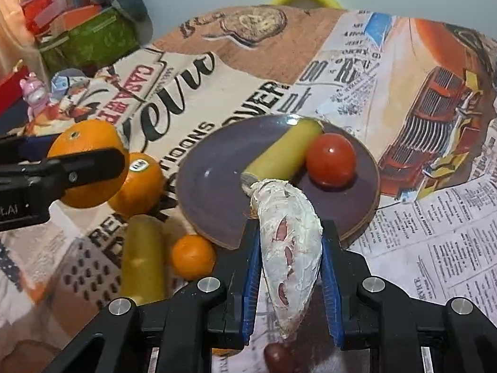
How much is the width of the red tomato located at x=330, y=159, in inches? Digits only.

1.9

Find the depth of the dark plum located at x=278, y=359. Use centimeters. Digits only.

15.8

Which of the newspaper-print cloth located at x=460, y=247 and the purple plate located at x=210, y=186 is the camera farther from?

purple plate

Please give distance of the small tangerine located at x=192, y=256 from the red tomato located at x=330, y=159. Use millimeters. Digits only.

143

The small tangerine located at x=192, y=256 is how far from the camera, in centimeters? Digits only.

20.4

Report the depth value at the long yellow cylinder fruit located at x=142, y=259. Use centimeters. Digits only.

19.6

